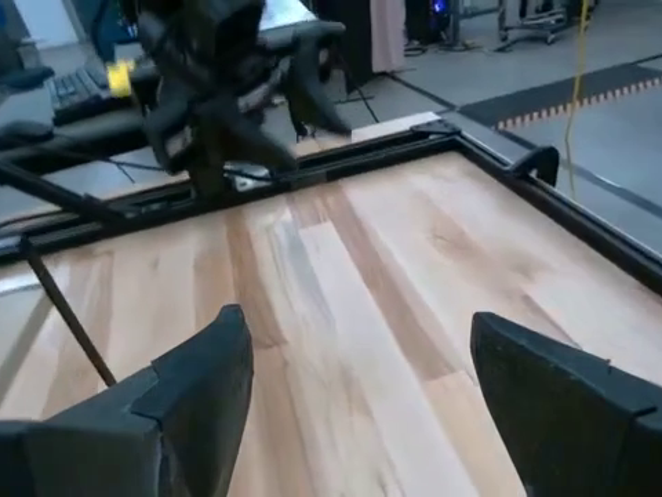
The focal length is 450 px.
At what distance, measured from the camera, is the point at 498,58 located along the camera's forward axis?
407.0 centimetres

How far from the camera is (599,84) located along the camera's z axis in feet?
10.41

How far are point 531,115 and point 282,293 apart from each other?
2953 millimetres

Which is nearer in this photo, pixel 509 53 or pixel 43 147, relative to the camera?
pixel 43 147

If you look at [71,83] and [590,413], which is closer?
[590,413]

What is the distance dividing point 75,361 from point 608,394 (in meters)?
0.47

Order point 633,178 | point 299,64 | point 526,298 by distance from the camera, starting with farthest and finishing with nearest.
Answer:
point 633,178 → point 526,298 → point 299,64

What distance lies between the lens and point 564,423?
72 millimetres

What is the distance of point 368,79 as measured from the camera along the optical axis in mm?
3929

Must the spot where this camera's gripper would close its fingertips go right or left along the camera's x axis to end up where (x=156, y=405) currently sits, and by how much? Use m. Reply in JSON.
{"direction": "left", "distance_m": 0.033}

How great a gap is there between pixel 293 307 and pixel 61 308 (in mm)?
214

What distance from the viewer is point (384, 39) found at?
3876 millimetres

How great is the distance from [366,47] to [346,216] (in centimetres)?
360.7

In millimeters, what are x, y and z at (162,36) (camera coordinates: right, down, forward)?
(-136, -171, 358)

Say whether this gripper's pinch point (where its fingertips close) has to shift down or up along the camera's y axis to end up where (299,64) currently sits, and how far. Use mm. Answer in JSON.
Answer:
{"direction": "up", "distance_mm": 166}

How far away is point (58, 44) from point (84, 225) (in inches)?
204.53

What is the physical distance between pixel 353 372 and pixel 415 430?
0.233ft

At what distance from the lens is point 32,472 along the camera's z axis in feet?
0.12

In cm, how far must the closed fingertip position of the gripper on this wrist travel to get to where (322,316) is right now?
32.1

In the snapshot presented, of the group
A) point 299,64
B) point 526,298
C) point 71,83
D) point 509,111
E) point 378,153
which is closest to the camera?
point 299,64

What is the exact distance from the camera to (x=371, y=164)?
667 millimetres

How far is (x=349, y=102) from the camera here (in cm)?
367.7

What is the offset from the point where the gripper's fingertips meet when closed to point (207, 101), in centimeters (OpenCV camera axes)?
(-9.8, -12.5, 21.2)

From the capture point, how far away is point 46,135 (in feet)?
2.64

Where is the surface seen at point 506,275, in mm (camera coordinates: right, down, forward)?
(171, 26, 437)

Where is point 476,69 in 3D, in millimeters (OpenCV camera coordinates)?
(1263, -1552, 3908)

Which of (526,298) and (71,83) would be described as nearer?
(526,298)
